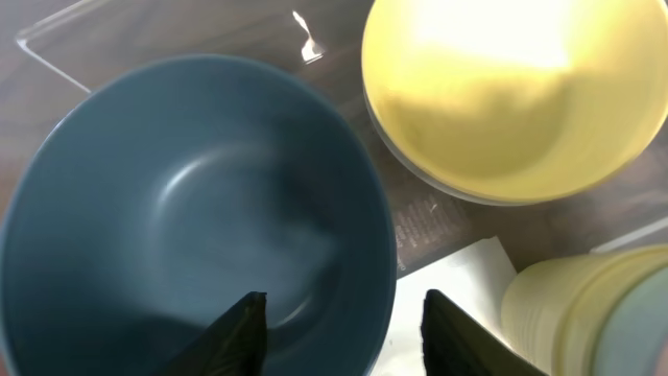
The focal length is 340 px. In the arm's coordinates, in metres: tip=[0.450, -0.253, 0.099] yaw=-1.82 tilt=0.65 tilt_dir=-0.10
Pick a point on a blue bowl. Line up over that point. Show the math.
Blue bowl: at (198, 198)
Spot straight below the gripper: (353, 280)
Gap right in the picture: about -0.083 m
Gap up in the picture: about 0.044 m
Picture right, in the arm's axes = (cos(yaw), sin(yaw)) = (cos(-1.82), sin(-1.82)) = (-0.247, -0.969)
Picture up, in the arm's axes = (-sin(yaw), cos(yaw)) = (0.969, -0.247)
Move = gap right * picture right + gap up * picture up = -0.083 * (-0.247, -0.969) + 0.044 * (0.969, -0.247) = (0.063, 0.070) m
Goal = tip + move = (0.450, -0.253) + (0.063, 0.070) = (0.513, -0.183) m
Distance to move = sqrt(0.063^2 + 0.070^2) = 0.094 m
Lined up to begin with (within 0.02 m)? 0.094 >= 0.02, so no
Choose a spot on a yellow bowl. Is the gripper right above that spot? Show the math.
Yellow bowl: at (516, 85)
Spot straight below the gripper: (353, 280)
Gap right in the picture: about 0.086 m
Gap up in the picture: about 0.102 m
Picture right, in the arm's axes = (cos(yaw), sin(yaw)) = (cos(-1.82), sin(-1.82)) = (-0.247, -0.969)
Picture up, in the arm's axes = (-sin(yaw), cos(yaw)) = (0.969, -0.247)
Move = gap right * picture right + gap up * picture up = 0.086 * (-0.247, -0.969) + 0.102 * (0.969, -0.247) = (0.078, -0.109) m
Goal = tip + move = (0.450, -0.253) + (0.078, -0.109) = (0.528, -0.362) m
Distance to move = sqrt(0.078^2 + (-0.109)^2) = 0.134 m
Lined up (within 0.02 m)? 0.134 >= 0.02, so no
